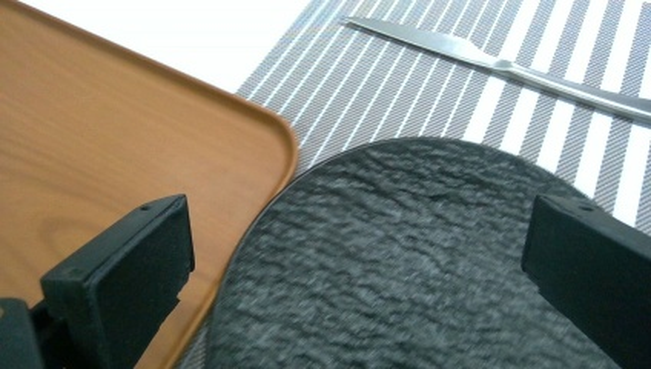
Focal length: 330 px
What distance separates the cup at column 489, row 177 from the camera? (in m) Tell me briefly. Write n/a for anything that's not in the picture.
n/a
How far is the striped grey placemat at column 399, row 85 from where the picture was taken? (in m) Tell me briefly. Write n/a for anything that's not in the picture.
The striped grey placemat at column 399, row 85 sits about 0.230 m away.
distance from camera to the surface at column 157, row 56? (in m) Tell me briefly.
I'd say 0.251 m.
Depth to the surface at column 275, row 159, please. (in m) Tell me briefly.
The depth is 0.206 m.
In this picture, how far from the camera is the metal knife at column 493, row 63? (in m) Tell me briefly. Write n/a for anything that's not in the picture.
That's 0.230 m.
